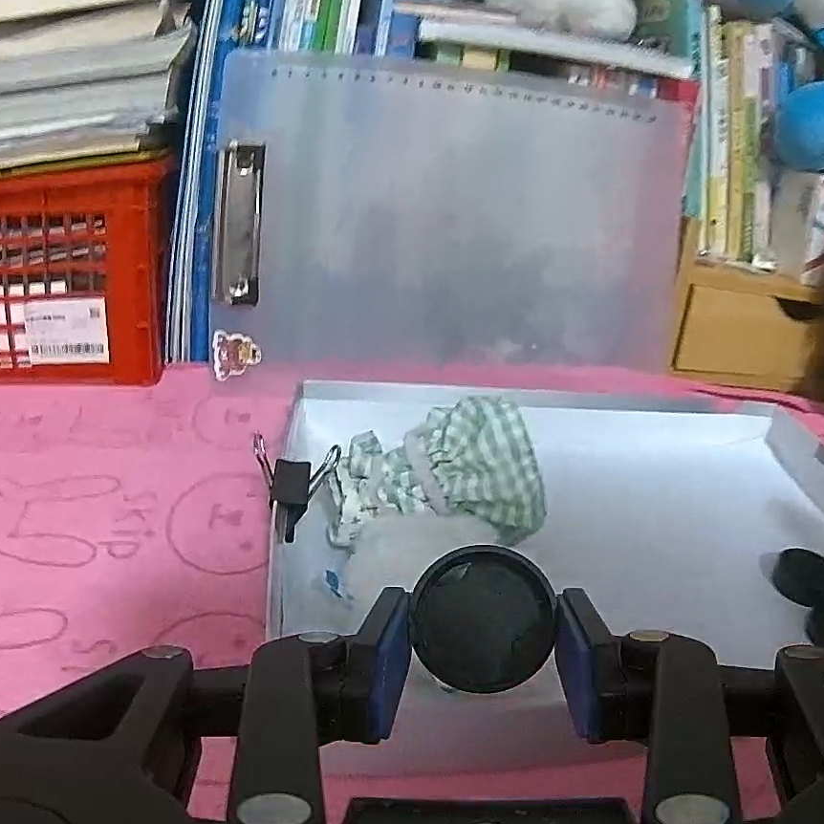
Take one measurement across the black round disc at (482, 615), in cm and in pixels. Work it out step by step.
Actual span ~ 3.0 cm
Edge pixels: (482, 545), (482, 694)
Span in pixels = 694 - 545 = 149 px
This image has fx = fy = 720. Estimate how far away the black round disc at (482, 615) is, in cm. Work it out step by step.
Depth = focal length * actual span / span in pixels = 720 * 3.0 / 149 = 14.5 cm
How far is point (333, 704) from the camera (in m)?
0.095
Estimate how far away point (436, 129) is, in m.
0.427
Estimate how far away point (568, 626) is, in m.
0.121
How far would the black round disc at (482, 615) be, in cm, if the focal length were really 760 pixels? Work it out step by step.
Depth = focal length * actual span / span in pixels = 760 * 3.0 / 149 = 15.3 cm
